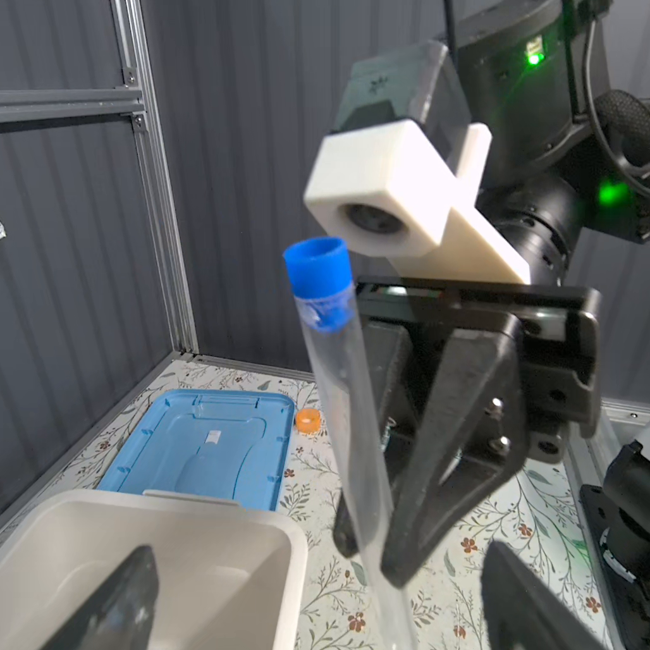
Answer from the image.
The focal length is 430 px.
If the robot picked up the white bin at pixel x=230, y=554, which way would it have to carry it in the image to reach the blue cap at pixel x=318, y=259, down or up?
Up
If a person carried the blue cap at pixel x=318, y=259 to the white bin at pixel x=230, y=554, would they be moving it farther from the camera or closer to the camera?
Farther
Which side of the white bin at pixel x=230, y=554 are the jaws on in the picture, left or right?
Right
